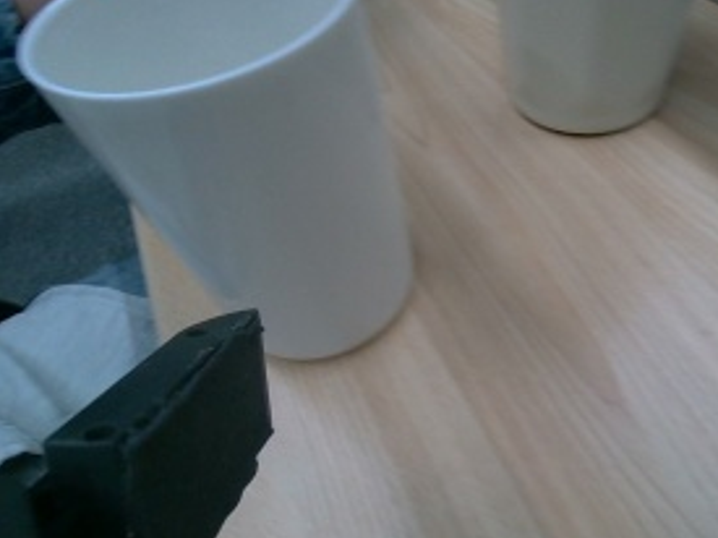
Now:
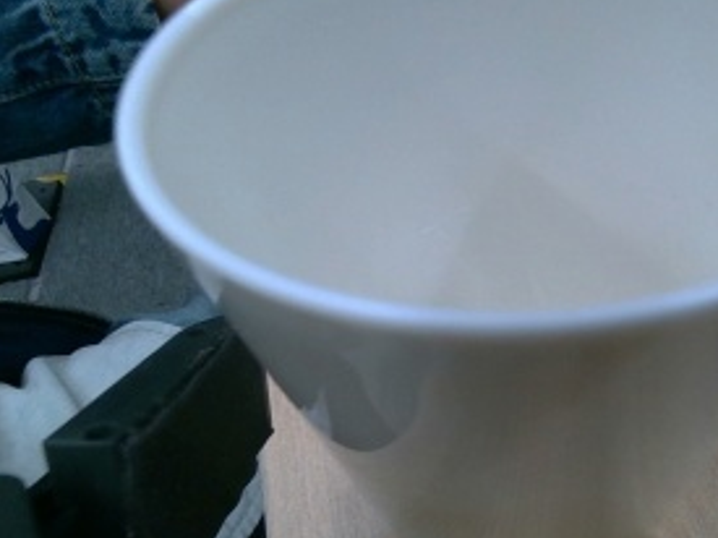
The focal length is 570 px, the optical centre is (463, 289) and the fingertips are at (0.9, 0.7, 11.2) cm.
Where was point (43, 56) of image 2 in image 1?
out of view
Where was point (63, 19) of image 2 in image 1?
out of view
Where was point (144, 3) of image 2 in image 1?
[13, 27]
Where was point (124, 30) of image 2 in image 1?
out of view
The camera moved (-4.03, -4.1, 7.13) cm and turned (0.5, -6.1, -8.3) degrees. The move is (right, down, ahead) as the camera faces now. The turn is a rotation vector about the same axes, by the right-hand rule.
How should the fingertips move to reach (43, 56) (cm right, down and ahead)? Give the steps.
Same point in image 1: out of view, so can't triangulate
Depth ≈ 24.1 cm
Right of the camera ≈ -18.0 cm
Down from the camera ≈ -10.0 cm
Offset = (right, down, depth) − fingertips = (-18.0, -10.0, 24.1) − (0.9, 0.7, 11.2) = (-18.9, -10.7, 12.9) cm
Between the fingers? no
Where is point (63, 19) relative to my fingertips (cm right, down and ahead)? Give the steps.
Same point in image 1: out of view, so can't triangulate
Depth ≈ 23.9 cm
Right of the camera ≈ -17.0 cm
Down from the camera ≈ -11.5 cm
Offset = (right, down, depth) − fingertips = (-17.0, -11.5, 23.9) − (0.9, 0.7, 11.2) = (-17.9, -12.2, 12.7) cm
Between the fingers? no
